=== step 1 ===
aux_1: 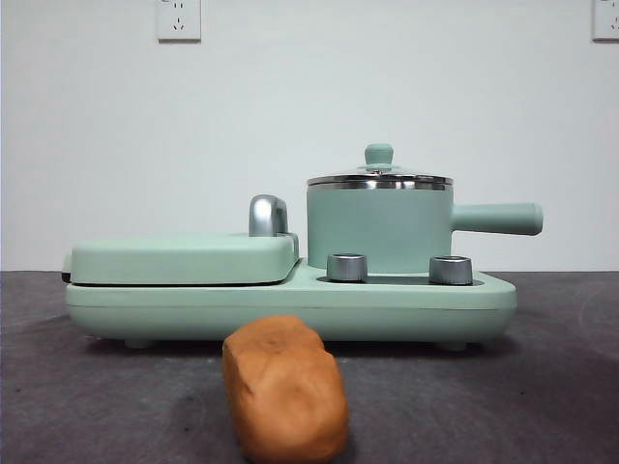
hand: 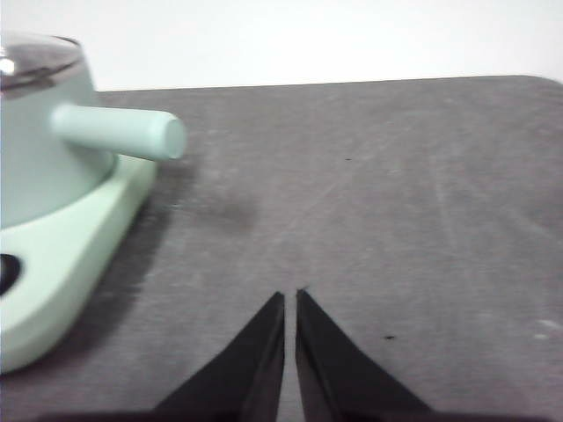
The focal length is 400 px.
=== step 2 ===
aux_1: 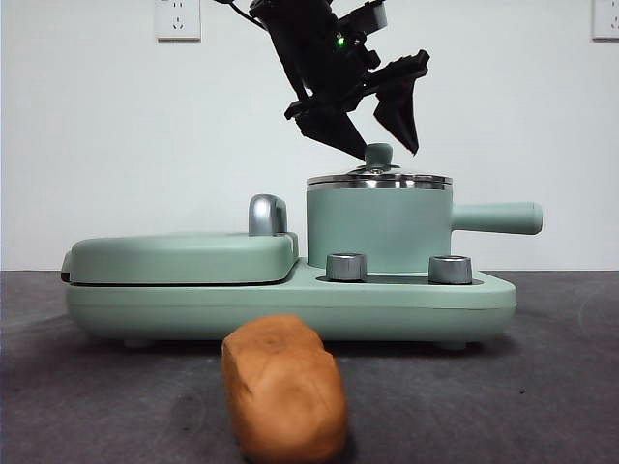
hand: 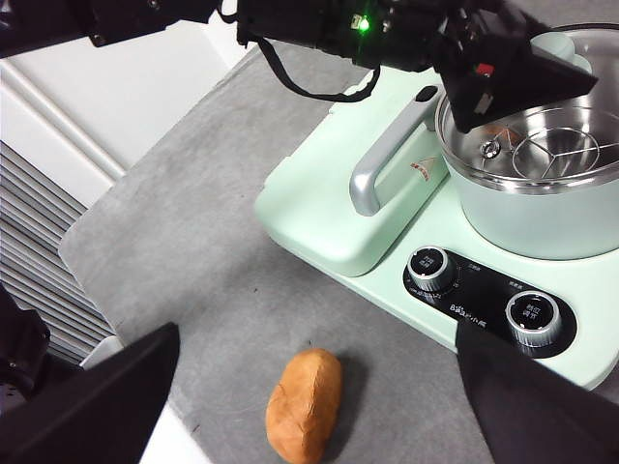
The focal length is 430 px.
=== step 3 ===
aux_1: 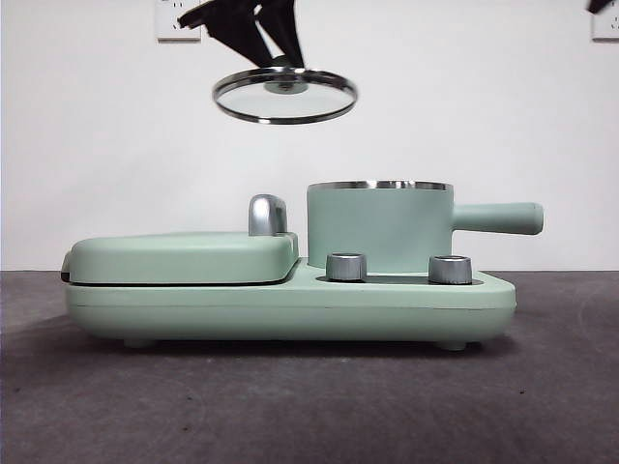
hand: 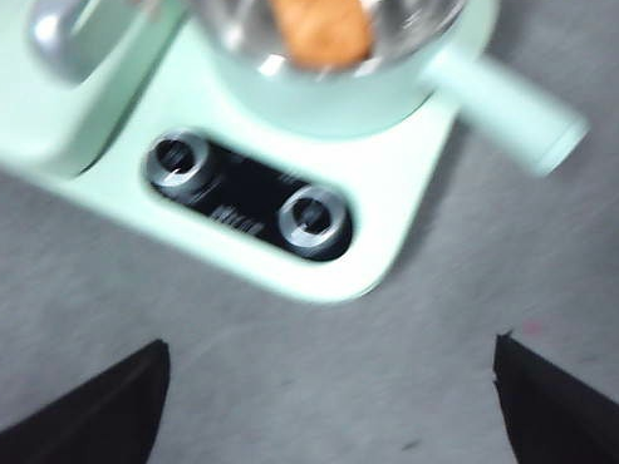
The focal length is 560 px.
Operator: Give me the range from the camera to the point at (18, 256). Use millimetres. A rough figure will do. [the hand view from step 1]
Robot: Approximately 242 millimeters.
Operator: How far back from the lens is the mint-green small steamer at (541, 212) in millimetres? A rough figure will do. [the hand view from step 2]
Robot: Approximately 289 millimeters.
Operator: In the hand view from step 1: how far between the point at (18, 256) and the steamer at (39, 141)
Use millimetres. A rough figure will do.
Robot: Approximately 74 millimeters.
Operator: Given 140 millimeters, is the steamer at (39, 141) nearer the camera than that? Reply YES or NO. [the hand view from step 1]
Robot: NO.
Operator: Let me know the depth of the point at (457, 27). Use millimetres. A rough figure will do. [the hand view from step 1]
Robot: Approximately 615 millimeters.
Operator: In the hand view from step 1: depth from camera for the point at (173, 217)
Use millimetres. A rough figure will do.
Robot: Approximately 367 millimeters.
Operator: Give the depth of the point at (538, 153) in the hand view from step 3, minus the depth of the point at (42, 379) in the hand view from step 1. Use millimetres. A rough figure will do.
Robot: 35 millimeters.
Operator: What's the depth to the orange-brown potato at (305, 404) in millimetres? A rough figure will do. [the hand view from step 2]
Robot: Approximately 358 millimeters.
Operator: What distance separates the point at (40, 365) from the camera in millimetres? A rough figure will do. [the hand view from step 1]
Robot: Approximately 242 millimeters.
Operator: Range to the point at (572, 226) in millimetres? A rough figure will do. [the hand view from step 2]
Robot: Approximately 293 millimeters.
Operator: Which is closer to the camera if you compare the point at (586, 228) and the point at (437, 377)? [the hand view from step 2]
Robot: The point at (586, 228).
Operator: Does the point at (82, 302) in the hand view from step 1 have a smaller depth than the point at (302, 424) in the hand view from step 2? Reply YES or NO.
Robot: YES.
